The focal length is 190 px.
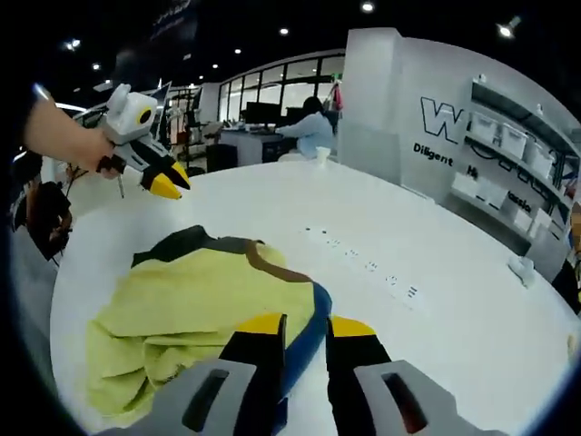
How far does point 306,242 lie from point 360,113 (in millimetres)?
2353

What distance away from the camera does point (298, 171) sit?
0.738 metres

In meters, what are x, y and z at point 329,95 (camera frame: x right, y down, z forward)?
(0.366, -1.737, 2.077)

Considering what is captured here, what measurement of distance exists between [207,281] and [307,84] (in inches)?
164.59

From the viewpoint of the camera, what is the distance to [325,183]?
0.651m

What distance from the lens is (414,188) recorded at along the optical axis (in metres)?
2.091

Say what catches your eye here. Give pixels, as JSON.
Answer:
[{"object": "garment", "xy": [182, 308]}]

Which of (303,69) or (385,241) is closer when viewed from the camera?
(385,241)

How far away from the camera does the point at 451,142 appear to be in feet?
5.095

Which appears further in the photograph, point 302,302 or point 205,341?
point 302,302

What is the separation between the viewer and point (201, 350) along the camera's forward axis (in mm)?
135

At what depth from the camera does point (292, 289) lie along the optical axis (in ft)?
0.716

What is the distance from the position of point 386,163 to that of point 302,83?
11.149 ft

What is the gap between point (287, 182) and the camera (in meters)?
0.613

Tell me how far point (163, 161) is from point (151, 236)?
0.561 ft

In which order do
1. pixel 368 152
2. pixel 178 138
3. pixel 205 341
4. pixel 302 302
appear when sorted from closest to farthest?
pixel 205 341
pixel 302 302
pixel 368 152
pixel 178 138

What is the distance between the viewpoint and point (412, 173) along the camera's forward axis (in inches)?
80.84

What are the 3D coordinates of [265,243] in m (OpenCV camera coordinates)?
(-0.062, 0.028, 0.331)
